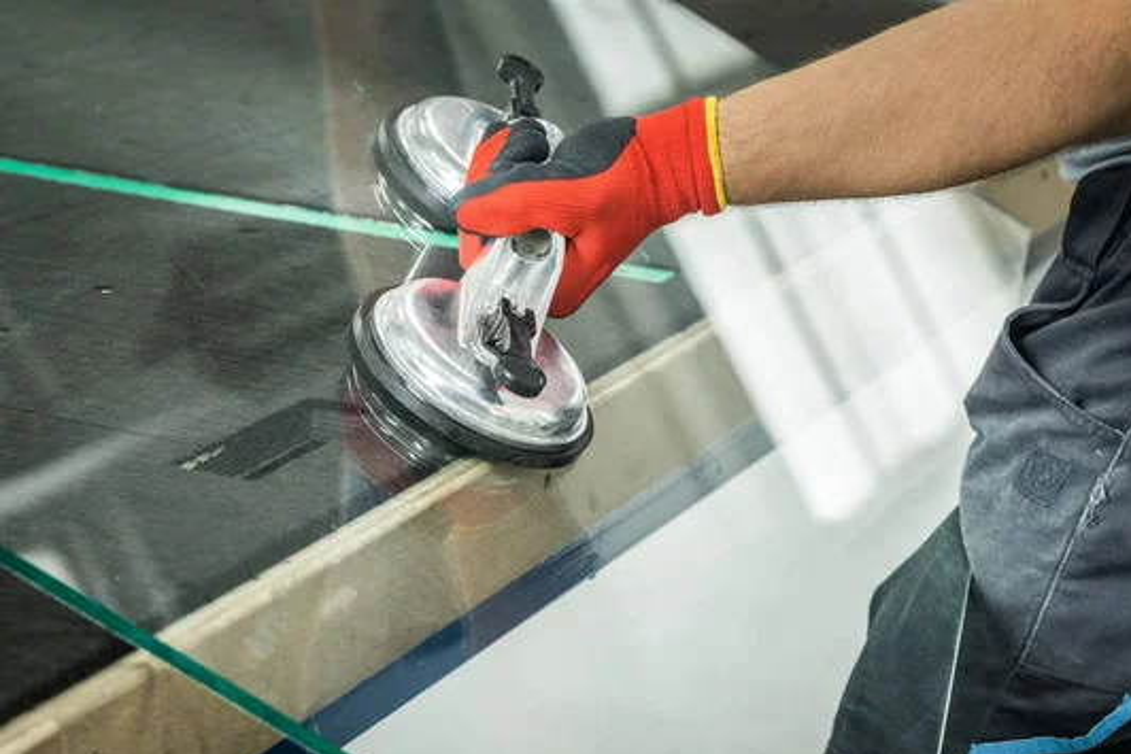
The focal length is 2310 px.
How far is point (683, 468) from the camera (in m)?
1.316
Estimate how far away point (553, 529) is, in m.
1.215
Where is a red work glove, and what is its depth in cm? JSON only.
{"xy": [594, 190], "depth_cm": 117.7}
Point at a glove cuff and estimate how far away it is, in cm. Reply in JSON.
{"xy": [683, 160], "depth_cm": 118.0}
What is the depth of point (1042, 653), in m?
1.215
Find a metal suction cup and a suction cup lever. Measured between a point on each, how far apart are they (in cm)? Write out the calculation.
Metal suction cup: at (468, 383), depth ≈ 120.9 cm
Suction cup lever: at (513, 349), depth ≈ 120.6 cm
Offset in the image plane ≈ 2.9 cm
Depth offset = 120.9 - 120.6 = 0.3 cm
Total distance = sqrt(offset in the image plane^2 + depth offset^2) = sqrt(2.9^2 + 0.3^2) = 2.9 cm
